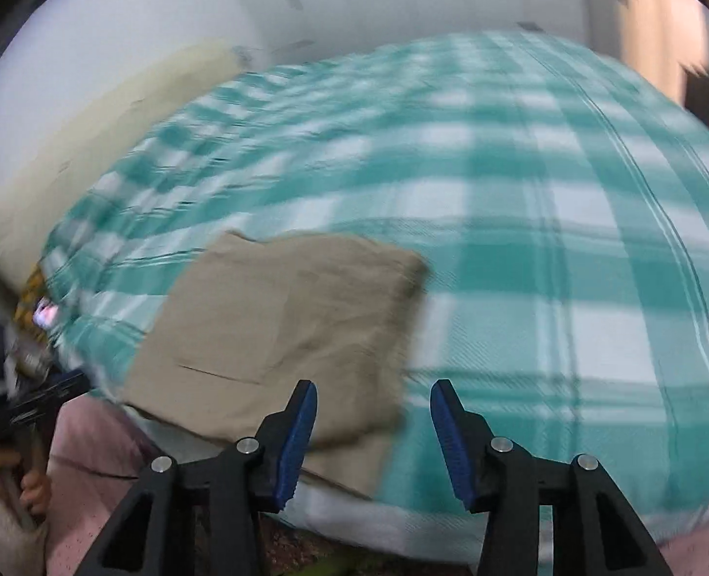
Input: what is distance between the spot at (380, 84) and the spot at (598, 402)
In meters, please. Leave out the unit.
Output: 0.922
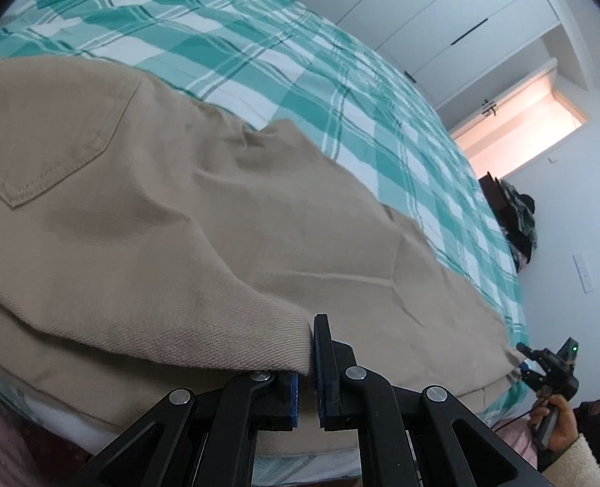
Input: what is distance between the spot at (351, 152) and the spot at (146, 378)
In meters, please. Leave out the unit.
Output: 0.358
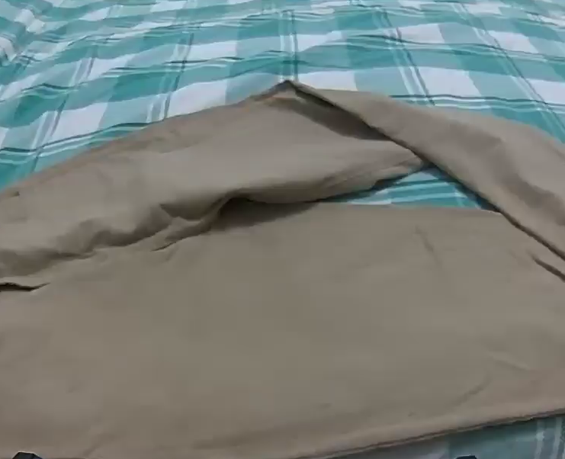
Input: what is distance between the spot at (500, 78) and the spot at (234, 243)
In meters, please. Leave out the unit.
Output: 0.494
